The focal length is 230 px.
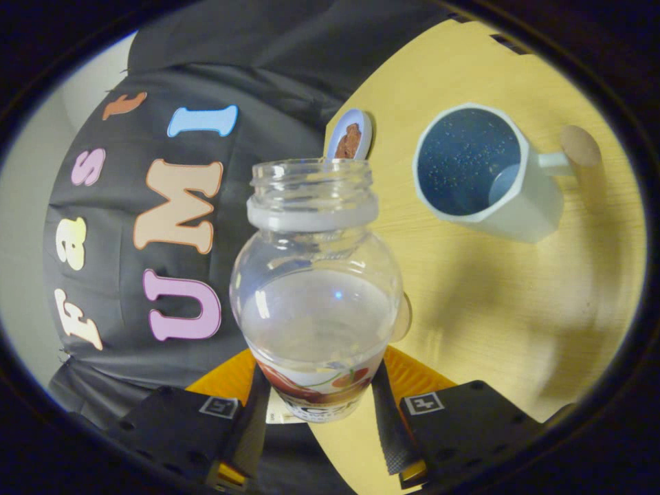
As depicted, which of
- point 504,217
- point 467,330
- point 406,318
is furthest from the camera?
point 406,318

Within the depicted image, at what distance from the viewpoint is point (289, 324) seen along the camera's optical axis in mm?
72

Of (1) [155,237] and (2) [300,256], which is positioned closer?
(2) [300,256]

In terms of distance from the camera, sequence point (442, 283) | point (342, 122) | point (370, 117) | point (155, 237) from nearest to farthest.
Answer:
point (442, 283)
point (370, 117)
point (342, 122)
point (155, 237)

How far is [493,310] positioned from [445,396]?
13.3cm

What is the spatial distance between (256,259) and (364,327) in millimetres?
47

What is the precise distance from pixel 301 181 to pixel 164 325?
2.804ft

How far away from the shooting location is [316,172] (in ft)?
0.209

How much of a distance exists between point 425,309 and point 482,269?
0.090 meters

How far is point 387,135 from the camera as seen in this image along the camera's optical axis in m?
0.357

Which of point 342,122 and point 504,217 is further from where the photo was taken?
point 342,122

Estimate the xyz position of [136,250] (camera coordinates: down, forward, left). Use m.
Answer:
(0.003, 0.556, 0.657)

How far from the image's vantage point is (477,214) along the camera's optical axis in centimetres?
9.5

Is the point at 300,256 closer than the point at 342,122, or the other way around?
the point at 300,256

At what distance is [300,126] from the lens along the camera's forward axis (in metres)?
0.717

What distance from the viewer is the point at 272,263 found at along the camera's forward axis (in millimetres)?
74

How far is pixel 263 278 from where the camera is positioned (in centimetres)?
7.3

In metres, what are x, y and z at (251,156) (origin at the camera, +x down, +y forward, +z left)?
(-0.361, 0.680, 0.265)

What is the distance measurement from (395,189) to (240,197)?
0.529 metres

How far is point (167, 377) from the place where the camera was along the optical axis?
0.579m

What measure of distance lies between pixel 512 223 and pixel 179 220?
790 mm

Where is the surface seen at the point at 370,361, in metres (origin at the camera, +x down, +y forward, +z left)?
(0.054, 0.081, -0.017)

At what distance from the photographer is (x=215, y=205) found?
65.1 cm
